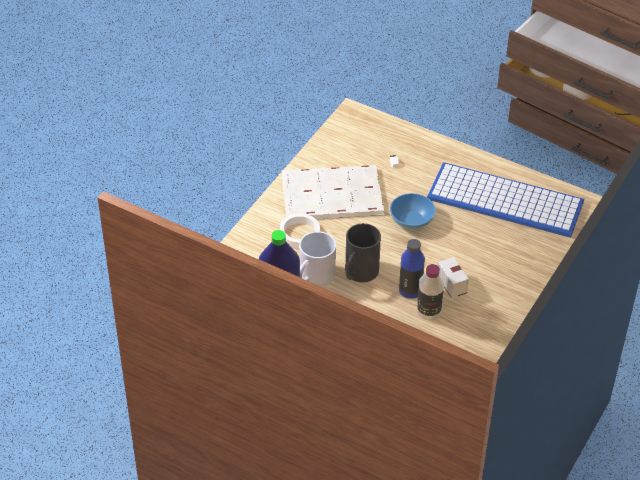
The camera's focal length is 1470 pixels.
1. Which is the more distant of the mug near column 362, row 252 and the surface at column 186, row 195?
surface at column 186, row 195
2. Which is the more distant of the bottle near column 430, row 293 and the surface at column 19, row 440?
surface at column 19, row 440
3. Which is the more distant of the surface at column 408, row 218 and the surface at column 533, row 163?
surface at column 533, row 163
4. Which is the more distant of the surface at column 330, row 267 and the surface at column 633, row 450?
surface at column 633, row 450
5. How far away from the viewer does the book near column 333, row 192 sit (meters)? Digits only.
3.57
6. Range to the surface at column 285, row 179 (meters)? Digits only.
3.60
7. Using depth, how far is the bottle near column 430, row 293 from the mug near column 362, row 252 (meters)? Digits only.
0.19
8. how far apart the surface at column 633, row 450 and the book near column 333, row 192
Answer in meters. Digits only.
1.13
